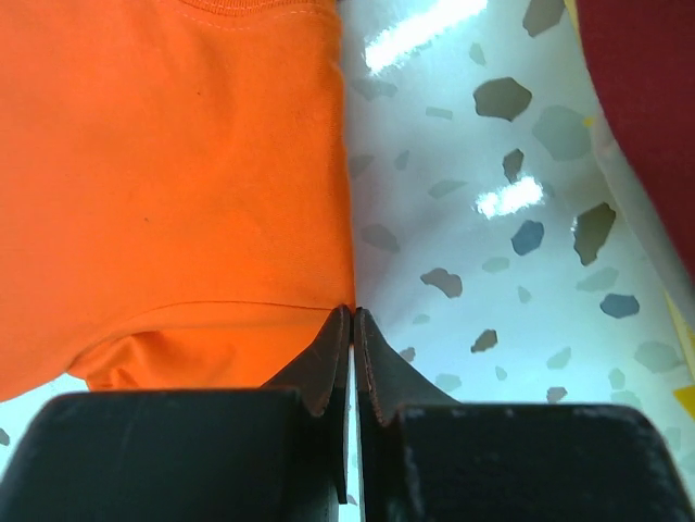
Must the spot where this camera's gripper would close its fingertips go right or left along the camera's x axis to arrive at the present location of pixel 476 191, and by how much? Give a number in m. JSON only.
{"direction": "right", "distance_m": 0.051}

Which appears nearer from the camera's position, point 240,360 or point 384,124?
point 384,124

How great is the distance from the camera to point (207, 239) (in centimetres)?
19.0

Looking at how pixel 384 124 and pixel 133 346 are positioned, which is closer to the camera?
pixel 384 124

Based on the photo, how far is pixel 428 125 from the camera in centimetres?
17.2

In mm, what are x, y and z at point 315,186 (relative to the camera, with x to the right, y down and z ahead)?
(-16, -32, 170)

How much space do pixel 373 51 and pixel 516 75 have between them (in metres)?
0.055

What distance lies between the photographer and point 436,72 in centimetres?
16.5

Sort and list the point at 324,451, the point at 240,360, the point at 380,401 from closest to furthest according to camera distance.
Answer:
the point at 324,451, the point at 380,401, the point at 240,360

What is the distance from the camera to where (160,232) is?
19.4cm

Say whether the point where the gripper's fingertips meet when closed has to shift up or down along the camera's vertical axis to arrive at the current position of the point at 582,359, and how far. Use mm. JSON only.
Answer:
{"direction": "down", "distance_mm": 24}

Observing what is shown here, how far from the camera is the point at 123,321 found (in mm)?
212

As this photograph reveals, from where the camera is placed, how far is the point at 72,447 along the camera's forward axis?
0.031 metres

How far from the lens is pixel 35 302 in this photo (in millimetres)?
222

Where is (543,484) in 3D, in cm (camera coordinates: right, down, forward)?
(1.3, 1.5, 2.9)

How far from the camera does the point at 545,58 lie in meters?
0.156

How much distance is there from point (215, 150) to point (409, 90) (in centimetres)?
8.2

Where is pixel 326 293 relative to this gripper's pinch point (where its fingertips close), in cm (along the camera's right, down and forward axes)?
(-1.2, -0.7, 3.7)

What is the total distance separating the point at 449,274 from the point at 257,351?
0.317 ft

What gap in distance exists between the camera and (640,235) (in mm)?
169

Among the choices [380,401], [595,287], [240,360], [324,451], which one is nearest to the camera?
[324,451]

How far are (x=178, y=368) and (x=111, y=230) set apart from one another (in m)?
0.073

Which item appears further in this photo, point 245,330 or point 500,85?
point 245,330

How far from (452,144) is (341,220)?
0.055 meters

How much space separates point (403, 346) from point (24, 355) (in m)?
0.209

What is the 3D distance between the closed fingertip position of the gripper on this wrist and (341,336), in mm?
36

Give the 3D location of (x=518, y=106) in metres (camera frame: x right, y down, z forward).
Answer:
(0.063, -0.062, 0.163)
